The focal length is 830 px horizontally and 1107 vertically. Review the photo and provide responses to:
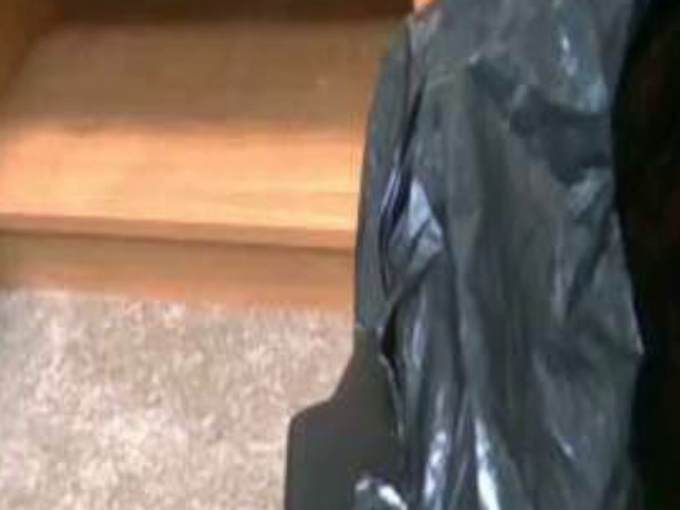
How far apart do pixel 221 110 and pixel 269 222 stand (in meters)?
0.114

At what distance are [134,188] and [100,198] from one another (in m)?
0.024

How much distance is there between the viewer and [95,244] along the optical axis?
0.586 metres

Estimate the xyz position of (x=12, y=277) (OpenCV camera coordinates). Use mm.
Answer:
(-252, 14, 622)

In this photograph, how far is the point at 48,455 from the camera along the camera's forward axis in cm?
52.7

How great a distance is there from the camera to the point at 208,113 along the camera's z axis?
2.045 feet

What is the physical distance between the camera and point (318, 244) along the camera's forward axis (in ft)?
1.768

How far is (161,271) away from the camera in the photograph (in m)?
0.587

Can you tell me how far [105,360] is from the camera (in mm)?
575

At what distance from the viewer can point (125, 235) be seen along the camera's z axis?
0.568 metres

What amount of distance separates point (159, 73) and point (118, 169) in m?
0.093

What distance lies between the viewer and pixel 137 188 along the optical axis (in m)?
0.579

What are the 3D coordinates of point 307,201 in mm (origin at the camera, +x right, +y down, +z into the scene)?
(-21, -25, 548)

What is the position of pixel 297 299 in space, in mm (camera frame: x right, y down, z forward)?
(-30, 25, 573)

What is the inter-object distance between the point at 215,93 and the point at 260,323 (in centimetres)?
14.7

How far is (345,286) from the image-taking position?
55.8 centimetres

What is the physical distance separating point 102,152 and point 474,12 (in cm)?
51.3
